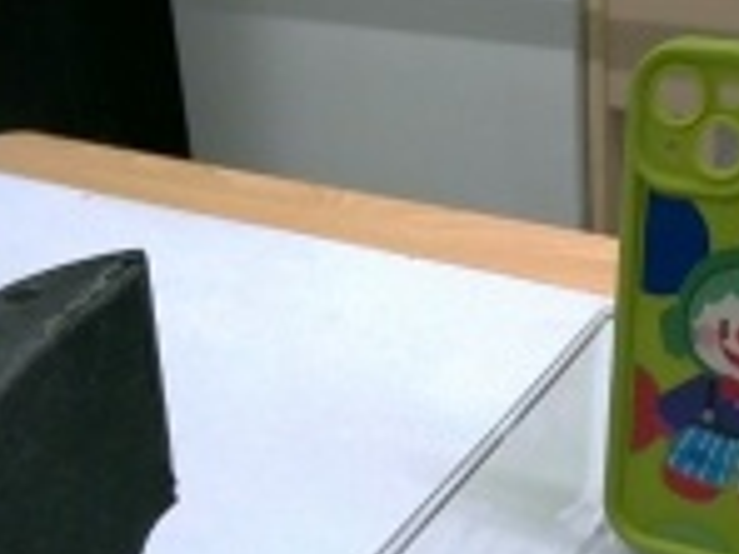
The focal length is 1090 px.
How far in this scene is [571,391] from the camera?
41.0cm

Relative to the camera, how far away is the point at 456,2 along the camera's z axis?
5.337ft

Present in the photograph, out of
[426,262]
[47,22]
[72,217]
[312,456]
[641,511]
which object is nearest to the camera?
[641,511]

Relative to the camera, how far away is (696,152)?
0.916ft

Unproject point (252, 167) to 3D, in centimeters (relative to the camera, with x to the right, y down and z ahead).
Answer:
(-20.1, -20.0, 201.0)

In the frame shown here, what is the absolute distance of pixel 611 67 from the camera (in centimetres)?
155.7

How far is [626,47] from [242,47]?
69.6 cm

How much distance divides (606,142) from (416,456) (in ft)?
4.239

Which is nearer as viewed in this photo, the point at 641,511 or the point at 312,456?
the point at 641,511

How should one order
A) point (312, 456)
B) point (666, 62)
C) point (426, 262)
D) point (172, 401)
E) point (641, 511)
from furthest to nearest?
1. point (426, 262)
2. point (172, 401)
3. point (312, 456)
4. point (641, 511)
5. point (666, 62)

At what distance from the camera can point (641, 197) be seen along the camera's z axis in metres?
0.291

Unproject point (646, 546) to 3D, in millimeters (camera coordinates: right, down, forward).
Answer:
(83, 80, 317)

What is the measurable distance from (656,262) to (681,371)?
3.3 cm

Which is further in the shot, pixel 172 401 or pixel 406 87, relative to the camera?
pixel 406 87

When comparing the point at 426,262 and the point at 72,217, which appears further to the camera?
the point at 72,217

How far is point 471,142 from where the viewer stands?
1.721m

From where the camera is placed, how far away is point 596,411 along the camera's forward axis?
15.63 inches

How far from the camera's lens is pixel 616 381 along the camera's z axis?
1.025ft

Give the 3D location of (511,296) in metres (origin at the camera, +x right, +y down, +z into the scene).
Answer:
(0.065, 0.009, 0.483)

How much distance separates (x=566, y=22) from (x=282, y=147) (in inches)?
24.10

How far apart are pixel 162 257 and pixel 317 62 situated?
51.91 inches

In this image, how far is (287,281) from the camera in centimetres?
51.9

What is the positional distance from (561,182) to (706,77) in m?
1.409
